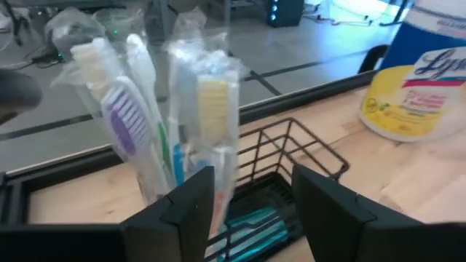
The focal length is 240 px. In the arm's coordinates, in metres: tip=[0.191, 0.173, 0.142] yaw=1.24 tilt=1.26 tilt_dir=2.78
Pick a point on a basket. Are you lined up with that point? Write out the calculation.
Basket: at (259, 211)
Spot straight below the gripper: (241, 250)
Offset right in the picture ~ 0.028 m
Offset up in the picture ~ 0.071 m
Picture right, in the arm's axes = (cos(yaw), sin(yaw)) = (cos(1.24), sin(1.24)) = (0.325, 0.946)
Picture up, in the arm's axes = (-sin(yaw), cos(yaw)) = (-0.946, 0.325)
Move = offset right * picture right + offset up * picture up = 0.028 * (0.325, 0.946) + 0.071 * (-0.946, 0.325) = (-0.058, 0.050) m
Target = tip + move = (0.191, 0.173) + (-0.058, 0.050) = (0.133, 0.223) m
Distance to move = sqrt((-0.058)**2 + 0.050**2) = 0.077 m
Lined up (within 0.02 m)? 0.077 >= 0.02, so no
